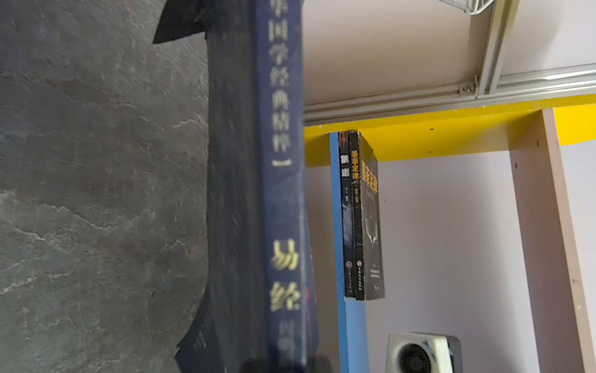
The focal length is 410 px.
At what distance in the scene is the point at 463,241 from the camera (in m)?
0.737

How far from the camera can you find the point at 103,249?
0.324m

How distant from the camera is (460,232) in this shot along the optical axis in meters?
0.740

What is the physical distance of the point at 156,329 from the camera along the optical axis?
386mm

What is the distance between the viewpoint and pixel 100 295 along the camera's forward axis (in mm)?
319

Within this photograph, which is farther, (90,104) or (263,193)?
(90,104)

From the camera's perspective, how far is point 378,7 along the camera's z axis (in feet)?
1.973

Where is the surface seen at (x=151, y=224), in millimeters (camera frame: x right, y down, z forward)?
(-139, 32, 385)

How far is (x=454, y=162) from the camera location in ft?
2.496

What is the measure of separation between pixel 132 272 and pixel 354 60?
52.2cm

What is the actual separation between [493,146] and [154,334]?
1.852ft

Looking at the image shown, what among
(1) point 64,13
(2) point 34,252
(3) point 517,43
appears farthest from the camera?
(3) point 517,43

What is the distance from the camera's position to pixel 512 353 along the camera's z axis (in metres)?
0.694

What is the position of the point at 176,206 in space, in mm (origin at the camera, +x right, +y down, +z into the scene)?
(-128, 19, 431)

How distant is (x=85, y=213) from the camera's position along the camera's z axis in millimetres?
308

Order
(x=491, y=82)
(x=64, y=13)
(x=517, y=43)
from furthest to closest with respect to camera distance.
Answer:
(x=491, y=82), (x=517, y=43), (x=64, y=13)

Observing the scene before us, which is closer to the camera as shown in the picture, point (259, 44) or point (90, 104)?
point (259, 44)

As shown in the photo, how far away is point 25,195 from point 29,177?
11 mm

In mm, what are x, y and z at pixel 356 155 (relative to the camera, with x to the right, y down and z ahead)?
(79, -43, 569)

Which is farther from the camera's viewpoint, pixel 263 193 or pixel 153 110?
pixel 153 110

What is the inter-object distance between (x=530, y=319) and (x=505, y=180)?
21.2 cm

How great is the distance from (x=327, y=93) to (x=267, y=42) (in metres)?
0.773

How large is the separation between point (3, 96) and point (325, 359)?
0.857 ft
